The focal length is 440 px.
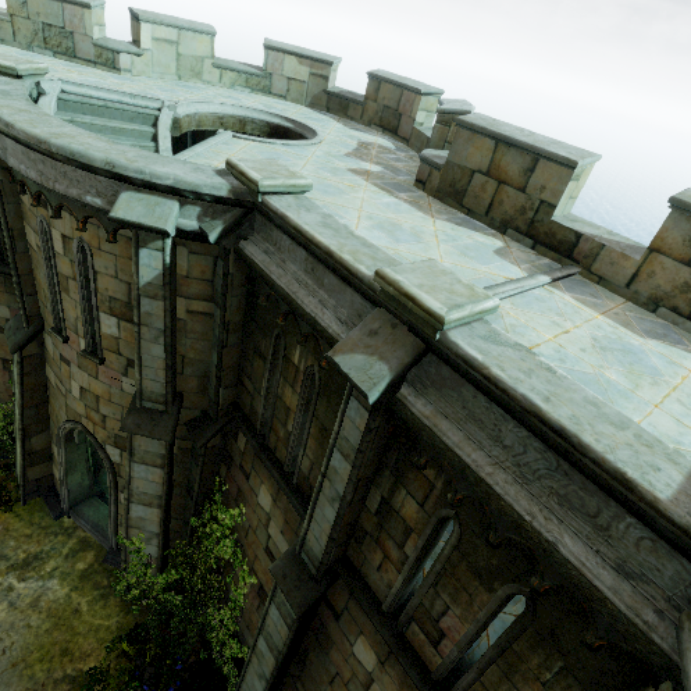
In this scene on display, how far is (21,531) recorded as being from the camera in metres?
12.0

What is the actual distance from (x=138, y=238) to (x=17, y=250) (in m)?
3.95

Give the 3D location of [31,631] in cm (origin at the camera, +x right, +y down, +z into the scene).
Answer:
(-706, 639, 1037)

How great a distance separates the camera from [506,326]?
493cm

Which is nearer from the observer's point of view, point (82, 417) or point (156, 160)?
point (156, 160)

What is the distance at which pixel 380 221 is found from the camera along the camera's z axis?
6.75 m

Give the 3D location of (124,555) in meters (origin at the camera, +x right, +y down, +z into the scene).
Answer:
(-5.15, 4.85, 10.65)

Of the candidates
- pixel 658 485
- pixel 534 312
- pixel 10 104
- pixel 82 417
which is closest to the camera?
pixel 658 485

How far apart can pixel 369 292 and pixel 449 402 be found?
147cm

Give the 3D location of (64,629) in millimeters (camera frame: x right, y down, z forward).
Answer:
(-6424, 6446, 10560)

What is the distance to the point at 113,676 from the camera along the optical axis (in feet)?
32.3

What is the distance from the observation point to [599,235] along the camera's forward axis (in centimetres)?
656

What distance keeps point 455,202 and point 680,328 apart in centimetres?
408

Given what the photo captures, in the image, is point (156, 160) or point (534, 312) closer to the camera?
point (534, 312)

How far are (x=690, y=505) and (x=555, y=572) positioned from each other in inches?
57.9

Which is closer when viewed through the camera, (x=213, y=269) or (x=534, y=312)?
(x=534, y=312)

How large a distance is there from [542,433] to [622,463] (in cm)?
60

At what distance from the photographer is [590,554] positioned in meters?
3.66

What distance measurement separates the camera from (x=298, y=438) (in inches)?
297

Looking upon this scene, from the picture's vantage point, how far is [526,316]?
523 cm

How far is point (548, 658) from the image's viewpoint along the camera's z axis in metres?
4.51

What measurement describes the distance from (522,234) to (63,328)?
29.2ft

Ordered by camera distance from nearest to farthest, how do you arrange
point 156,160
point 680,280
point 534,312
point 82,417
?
point 534,312
point 680,280
point 156,160
point 82,417
